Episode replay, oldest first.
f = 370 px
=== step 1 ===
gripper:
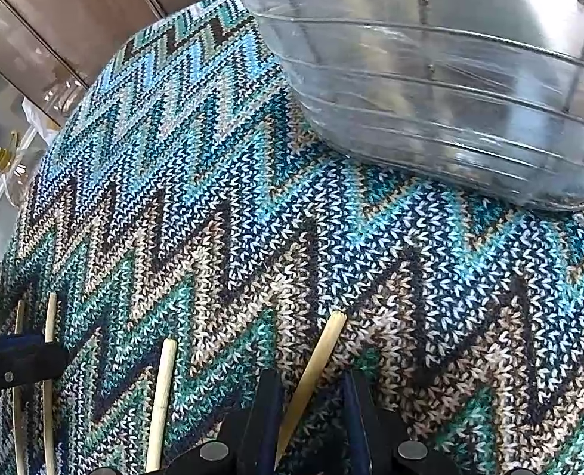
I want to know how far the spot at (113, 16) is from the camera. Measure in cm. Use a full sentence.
The spot at (113, 16) appears at a camera distance of 32 cm.
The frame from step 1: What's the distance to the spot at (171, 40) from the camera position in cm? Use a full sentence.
The spot at (171, 40) is at a depth of 24 cm.
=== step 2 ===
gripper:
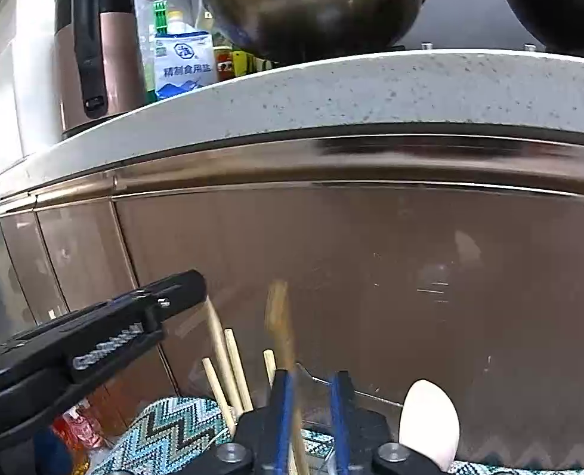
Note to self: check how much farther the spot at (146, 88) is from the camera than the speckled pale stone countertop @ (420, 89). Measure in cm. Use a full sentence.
Seen from the camera, the spot at (146, 88) lies further off than the speckled pale stone countertop @ (420, 89) by about 31 cm.
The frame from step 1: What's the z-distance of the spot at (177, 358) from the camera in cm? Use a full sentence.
The z-distance from the camera to the spot at (177, 358) is 13 cm.
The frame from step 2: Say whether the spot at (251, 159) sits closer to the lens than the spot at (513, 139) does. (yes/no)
No
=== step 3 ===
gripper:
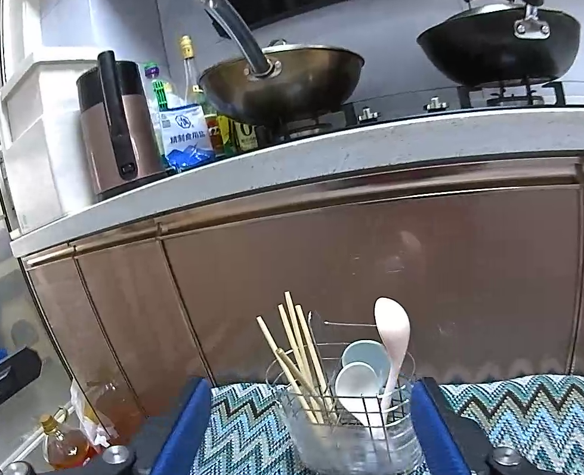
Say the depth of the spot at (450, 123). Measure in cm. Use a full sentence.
The estimated depth of the spot at (450, 123) from the camera is 34 cm.
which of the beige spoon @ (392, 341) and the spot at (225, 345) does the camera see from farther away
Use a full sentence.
Ranking the beige spoon @ (392, 341) and the spot at (225, 345) by depth, the farther comes out as the spot at (225, 345).
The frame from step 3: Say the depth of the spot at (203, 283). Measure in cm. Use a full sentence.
Measured from the camera, the spot at (203, 283) is 54 cm away.
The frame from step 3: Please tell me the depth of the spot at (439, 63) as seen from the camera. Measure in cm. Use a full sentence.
The picture puts the spot at (439, 63) at a depth of 59 cm.
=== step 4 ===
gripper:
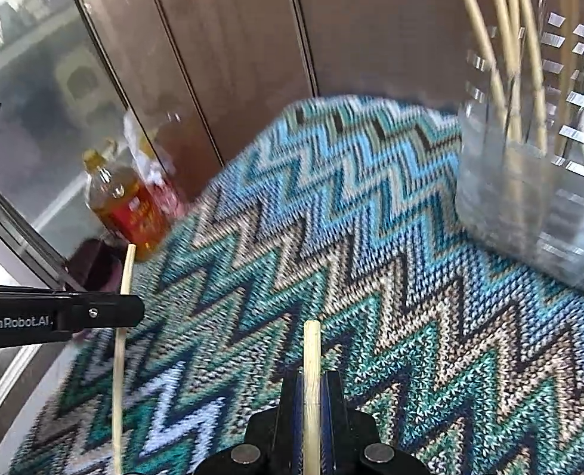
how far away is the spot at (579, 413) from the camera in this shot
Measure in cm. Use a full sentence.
The spot at (579, 413) lies at roughly 14 cm from the camera.
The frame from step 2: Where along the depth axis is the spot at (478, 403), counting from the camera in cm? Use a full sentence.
The spot at (478, 403) is at a depth of 25 cm.
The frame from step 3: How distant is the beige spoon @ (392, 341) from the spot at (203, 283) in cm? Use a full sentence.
From the spot at (203, 283) to the beige spoon @ (392, 341) it is 32 cm.
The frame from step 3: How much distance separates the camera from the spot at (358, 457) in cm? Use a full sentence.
The estimated depth of the spot at (358, 457) from the camera is 31 cm.
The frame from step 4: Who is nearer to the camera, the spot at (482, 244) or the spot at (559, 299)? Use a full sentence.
In the depth comparison of the spot at (482, 244) and the spot at (559, 299), the closer one is the spot at (559, 299).
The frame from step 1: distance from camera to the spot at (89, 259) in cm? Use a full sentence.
The distance from the camera to the spot at (89, 259) is 17 cm.
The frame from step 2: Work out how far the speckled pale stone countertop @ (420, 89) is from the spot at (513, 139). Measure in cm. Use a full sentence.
The 3D distance between the speckled pale stone countertop @ (420, 89) and the spot at (513, 139) comes to 6 cm.
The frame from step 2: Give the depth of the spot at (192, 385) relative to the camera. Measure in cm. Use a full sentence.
Looking through the camera, the spot at (192, 385) is about 44 cm away.
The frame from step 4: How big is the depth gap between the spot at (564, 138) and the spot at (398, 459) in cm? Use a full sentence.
From the camera, the spot at (564, 138) is more distant than the spot at (398, 459) by 9 cm.
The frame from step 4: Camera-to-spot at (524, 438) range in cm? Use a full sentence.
The spot at (524, 438) has a depth from the camera of 14 cm.
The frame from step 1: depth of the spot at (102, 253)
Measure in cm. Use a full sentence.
The camera's distance to the spot at (102, 253) comes out to 17 cm.
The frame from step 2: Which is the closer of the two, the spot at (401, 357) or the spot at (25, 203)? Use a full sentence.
Between the spot at (401, 357) and the spot at (25, 203), the one that comes first in depth is the spot at (401, 357).
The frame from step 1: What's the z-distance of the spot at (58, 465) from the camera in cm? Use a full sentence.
The camera is separated from the spot at (58, 465) by 13 cm.
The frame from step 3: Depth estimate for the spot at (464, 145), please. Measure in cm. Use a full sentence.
The spot at (464, 145) has a depth from the camera of 34 cm.
